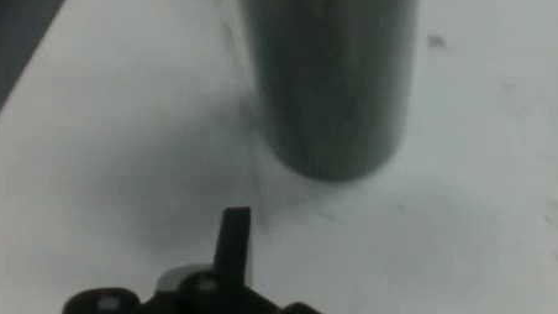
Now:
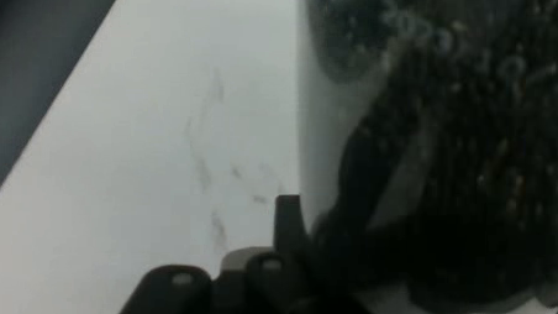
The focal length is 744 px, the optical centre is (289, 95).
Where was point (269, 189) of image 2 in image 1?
hidden
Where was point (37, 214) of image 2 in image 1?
[91, 25]
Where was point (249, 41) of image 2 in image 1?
out of view
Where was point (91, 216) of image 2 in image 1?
[131, 26]
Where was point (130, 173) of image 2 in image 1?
out of view
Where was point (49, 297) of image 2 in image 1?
[103, 80]
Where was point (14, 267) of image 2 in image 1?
[76, 61]
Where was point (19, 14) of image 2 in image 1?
out of view
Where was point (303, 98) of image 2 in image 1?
out of view
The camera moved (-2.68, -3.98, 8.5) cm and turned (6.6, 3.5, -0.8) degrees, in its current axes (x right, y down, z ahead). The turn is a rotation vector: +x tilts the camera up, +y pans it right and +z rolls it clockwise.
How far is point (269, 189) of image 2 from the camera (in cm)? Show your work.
Same point in image 1: hidden, so can't triangulate
Depth ~ 29.3 cm
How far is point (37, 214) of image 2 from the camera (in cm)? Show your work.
Same point in image 1: (91, 25)
Lens distortion: small
Corrected for the turn = (91, 25) rotated by (-6.6, -3.5, 0.8) degrees = (43, 107)
Shift in y = 107 - 214 = -107 px
Pixels from centre = 107 - 95 = 12 px
Depth = (focal length * move down - pixels from centre * move ahead) / shift = (744 * (-3.98) - 12 * 8.5) / (-107) = (-2961.12 - 102) / (-107) = -3063.12 / (-107) = 28.6 cm
